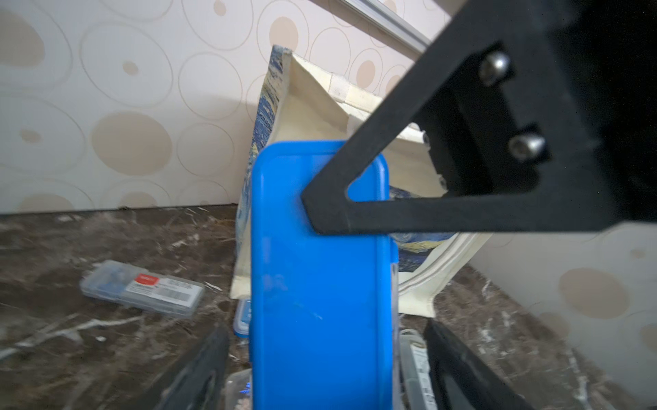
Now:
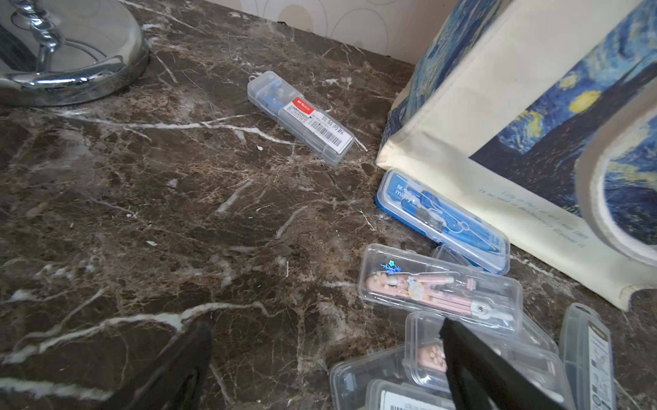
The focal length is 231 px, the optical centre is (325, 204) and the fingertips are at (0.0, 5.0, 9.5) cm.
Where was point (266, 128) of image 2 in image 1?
[108, 315]
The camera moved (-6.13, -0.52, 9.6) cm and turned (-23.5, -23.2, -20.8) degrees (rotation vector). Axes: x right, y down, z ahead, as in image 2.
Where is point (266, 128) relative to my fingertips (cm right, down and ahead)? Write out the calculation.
In image 1: (108, 315)
Lens distortion: small, but non-square pixels can throw off triangulation
Depth by eye ≈ 24.9 cm
Right of the camera ≈ -6.4 cm
Down from the camera ≈ -7.7 cm
From the fingertips = (right, down, depth) − fingertips = (-6.4, -7.7, 24.9) − (0.0, 5.0, 9.5) = (-6.4, -12.7, 15.4) cm
Would the fingertips close on that exact spot? no
